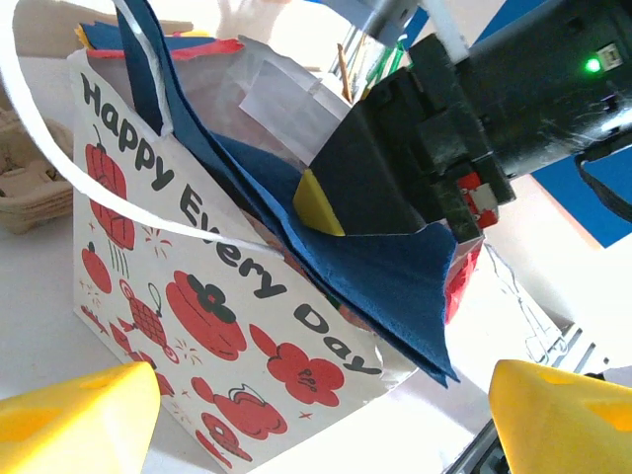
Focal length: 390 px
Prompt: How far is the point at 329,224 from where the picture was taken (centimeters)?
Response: 17.6 cm

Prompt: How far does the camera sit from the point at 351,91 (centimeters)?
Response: 60.0 cm

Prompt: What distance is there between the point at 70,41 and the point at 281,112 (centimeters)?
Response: 49.0 cm

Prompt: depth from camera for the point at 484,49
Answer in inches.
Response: 5.5 in

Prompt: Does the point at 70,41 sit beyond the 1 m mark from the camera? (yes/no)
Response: no

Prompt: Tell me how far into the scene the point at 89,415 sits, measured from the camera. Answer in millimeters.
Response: 69 mm

